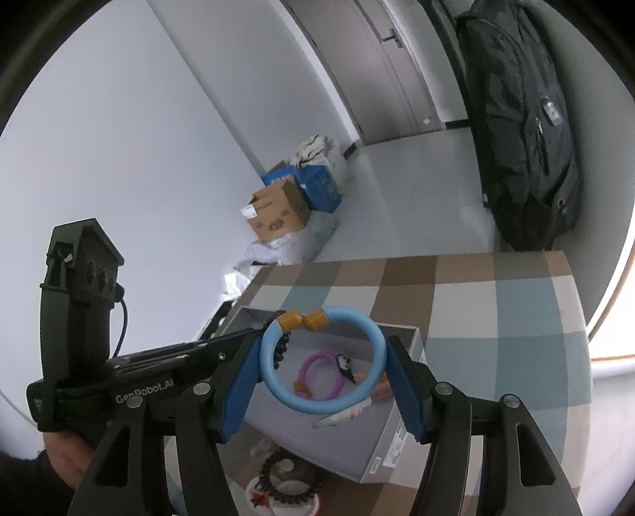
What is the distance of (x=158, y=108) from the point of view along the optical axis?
750 millimetres

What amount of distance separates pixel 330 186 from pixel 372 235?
1.591ft

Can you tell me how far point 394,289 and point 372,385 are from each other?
0.17 meters

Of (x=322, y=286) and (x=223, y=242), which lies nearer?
(x=322, y=286)

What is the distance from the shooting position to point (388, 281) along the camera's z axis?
0.27 metres

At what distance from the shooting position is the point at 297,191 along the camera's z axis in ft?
3.86

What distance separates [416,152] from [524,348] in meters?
1.91

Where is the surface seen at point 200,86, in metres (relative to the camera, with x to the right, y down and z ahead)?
(-0.668, -1.025, 0.897)

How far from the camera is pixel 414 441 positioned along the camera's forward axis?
13.7 centimetres

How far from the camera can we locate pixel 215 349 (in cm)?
13.6

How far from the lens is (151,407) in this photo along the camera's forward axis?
0.06 m

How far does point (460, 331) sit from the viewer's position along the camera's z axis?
0.18m

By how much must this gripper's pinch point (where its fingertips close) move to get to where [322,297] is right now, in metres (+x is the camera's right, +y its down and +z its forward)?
(-0.003, -0.010, 0.169)

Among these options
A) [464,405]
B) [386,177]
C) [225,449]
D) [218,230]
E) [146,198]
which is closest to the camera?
[464,405]

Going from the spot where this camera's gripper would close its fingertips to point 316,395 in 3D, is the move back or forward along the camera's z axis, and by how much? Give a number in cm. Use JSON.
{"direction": "forward", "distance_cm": 7.0}

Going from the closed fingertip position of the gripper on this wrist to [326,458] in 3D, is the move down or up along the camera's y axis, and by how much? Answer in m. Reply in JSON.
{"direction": "down", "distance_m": 0.105}

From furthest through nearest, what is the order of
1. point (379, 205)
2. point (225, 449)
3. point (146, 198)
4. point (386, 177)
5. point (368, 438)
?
point (386, 177) → point (379, 205) → point (146, 198) → point (225, 449) → point (368, 438)

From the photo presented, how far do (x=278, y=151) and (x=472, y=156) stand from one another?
128.3 cm

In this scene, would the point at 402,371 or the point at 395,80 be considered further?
the point at 395,80

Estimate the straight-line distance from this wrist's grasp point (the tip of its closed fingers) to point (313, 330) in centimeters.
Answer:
1.7

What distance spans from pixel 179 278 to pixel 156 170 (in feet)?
1.65

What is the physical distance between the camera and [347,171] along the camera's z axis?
1.55m

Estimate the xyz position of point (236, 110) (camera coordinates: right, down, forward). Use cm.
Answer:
(-51.8, -97.8, 114.2)

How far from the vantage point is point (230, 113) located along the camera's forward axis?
1111 millimetres

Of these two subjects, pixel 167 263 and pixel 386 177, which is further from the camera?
pixel 386 177

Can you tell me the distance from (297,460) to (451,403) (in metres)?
0.16

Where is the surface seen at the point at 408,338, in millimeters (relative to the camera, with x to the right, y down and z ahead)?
(53, 40, 145)
